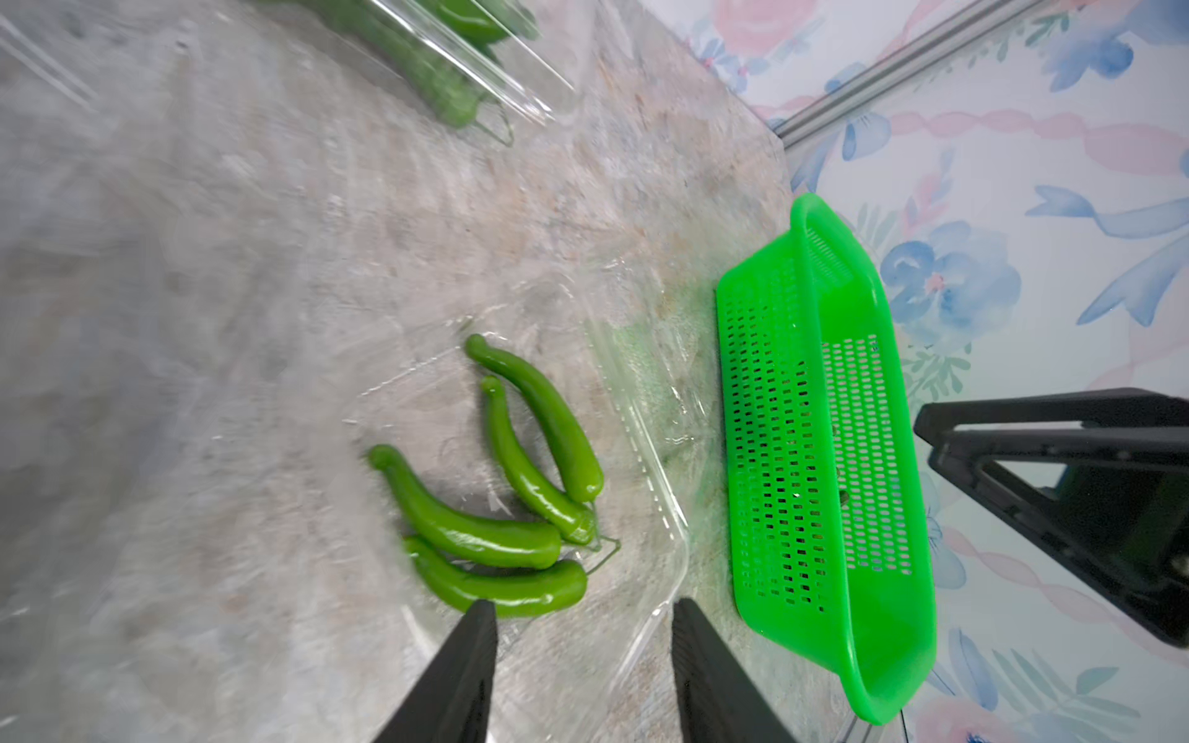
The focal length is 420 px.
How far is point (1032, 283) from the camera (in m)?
0.488
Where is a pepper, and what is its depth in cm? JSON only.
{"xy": [493, 543], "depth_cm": 18.6}
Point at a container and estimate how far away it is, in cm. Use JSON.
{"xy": [398, 393], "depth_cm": 19.1}
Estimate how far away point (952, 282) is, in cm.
54.0
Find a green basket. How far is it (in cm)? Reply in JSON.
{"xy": [831, 571], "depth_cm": 26.9}
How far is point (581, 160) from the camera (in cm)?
30.5
